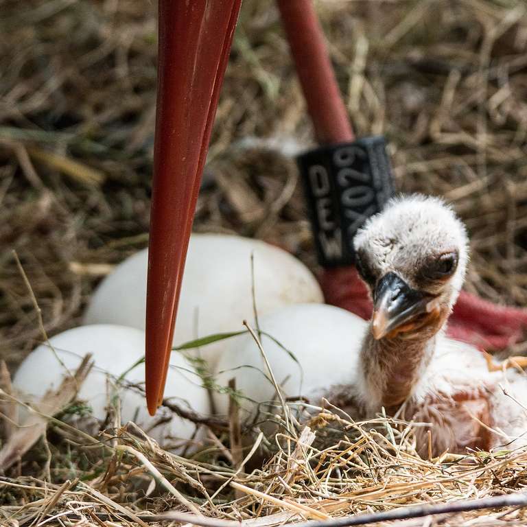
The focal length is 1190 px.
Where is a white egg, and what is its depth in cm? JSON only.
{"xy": [209, 287], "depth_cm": 39.9}
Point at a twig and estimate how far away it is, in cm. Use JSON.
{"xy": [159, 477], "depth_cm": 30.1}
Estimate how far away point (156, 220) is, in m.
0.308
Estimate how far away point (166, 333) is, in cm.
31.6
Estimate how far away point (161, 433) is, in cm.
35.4
